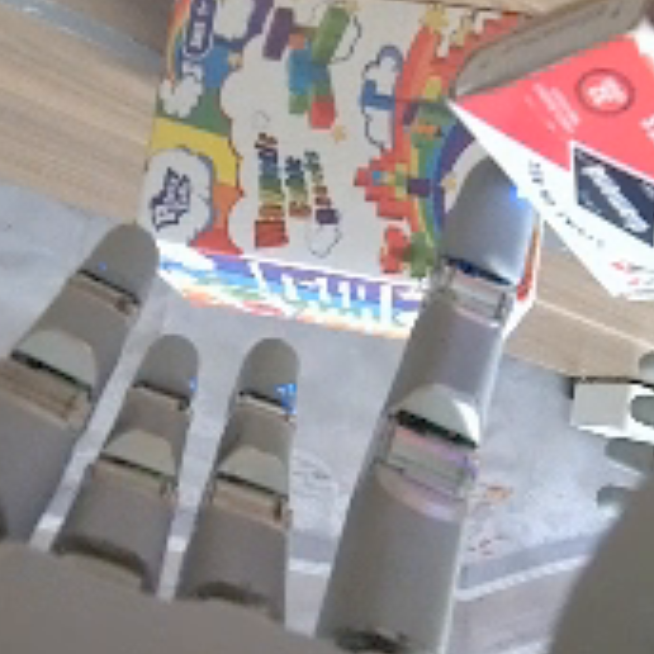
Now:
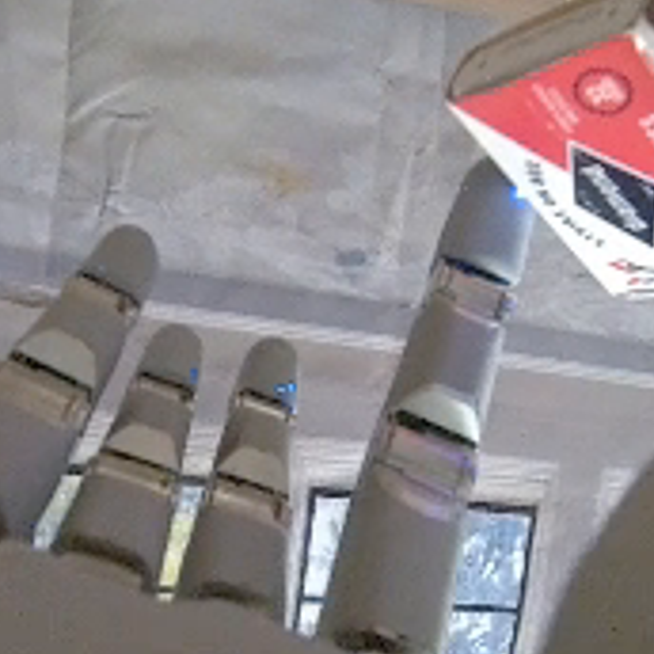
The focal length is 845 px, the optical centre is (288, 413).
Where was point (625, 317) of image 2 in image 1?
hidden
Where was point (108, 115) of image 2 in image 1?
out of view
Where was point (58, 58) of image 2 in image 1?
out of view
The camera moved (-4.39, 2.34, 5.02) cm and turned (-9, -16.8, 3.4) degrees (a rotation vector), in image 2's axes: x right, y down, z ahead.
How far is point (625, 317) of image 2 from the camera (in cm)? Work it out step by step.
In image 1: hidden, so can't triangulate
Estimated depth ≈ 60.5 cm
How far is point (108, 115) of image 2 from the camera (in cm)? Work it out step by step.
In image 1: out of view, so can't triangulate
Estimated depth ≈ 50.5 cm
